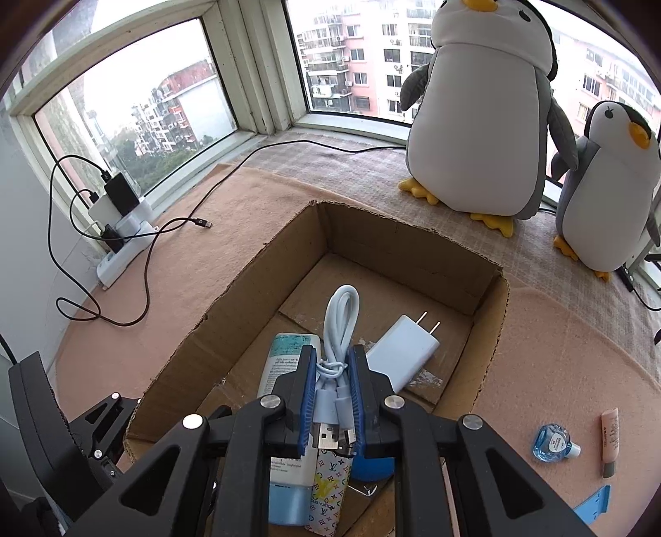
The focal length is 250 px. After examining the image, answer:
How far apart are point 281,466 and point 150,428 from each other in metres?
0.112

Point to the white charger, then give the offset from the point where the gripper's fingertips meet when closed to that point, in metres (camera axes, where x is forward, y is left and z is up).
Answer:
(402, 350), offset (0.032, -0.046, -0.005)

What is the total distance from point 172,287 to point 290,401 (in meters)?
0.263

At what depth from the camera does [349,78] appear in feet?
1.148

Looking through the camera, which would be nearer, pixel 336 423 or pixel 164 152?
pixel 336 423

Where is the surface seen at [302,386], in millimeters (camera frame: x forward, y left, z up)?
(84, 10, -35)

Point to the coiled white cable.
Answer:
(339, 330)

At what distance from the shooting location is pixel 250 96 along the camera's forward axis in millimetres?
393

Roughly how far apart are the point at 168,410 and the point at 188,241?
0.233 metres

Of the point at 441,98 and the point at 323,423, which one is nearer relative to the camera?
the point at 323,423

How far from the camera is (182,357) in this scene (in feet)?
0.501

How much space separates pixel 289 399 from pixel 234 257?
0.757 ft

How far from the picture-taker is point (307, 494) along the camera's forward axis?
118 millimetres

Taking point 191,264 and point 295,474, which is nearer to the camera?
point 295,474

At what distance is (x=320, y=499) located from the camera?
0.394 feet

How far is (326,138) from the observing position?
1.358ft

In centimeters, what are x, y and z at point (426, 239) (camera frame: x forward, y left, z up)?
(17.3, -6.8, 3.5)

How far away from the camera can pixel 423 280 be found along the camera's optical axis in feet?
0.658

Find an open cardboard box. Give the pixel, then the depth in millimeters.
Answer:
[230, 305], 177 millimeters

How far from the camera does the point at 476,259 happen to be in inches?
6.04
